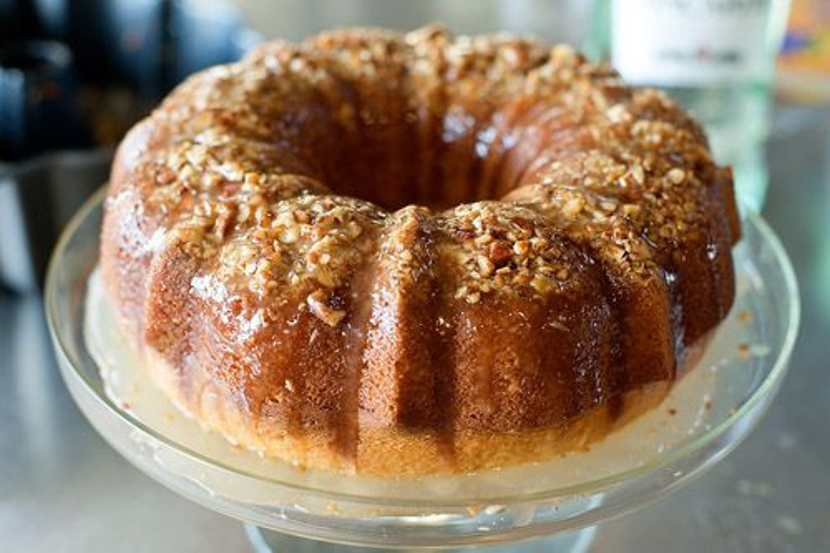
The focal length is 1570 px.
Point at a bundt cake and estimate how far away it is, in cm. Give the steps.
Position in the image: (419, 251)
Edges: (105, 246), (727, 251)
Span in pixels = sqrt((727 - 105)**2 + (251 - 246)**2) = 622 px
Real span ~ 24.5 cm
Distance = focal length * real span / span in pixels = 1570 * 24.5 / 622 = 61.8 cm
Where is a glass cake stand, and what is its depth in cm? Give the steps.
Position in the image: (444, 497)
Edges: (98, 430), (756, 424)
Span in pixels = sqrt((756 - 98)**2 + (430 - 424)**2) = 658 px
Real span ~ 25.5 cm
Distance = focal length * real span / span in pixels = 1570 * 25.5 / 658 = 60.8 cm
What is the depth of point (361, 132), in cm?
73.2
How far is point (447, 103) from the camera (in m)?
0.734
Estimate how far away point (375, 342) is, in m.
0.586
